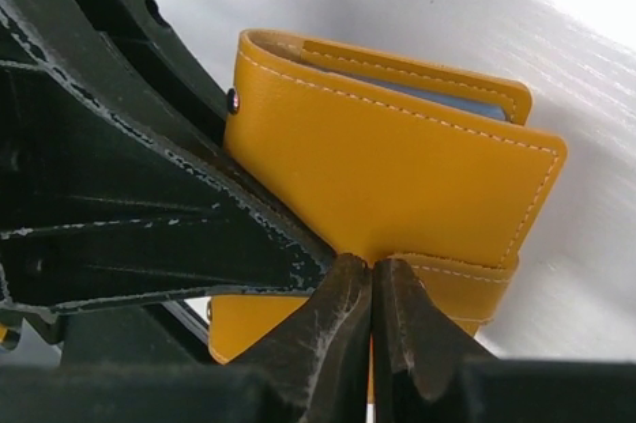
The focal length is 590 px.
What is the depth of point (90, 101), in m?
0.118
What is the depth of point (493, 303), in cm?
15.9
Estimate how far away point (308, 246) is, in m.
0.149
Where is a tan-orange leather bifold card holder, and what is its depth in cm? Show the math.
Position in the image: (384, 139)
Edge pixels: (236, 91), (531, 225)
Apparent span = sqrt((531 - 236)**2 + (225 - 91)**2) = 324 px
Physical span ~ 7.8 cm
Depth = focal length * physical span / apparent span = 590 * 7.8 / 324 = 14.2 cm
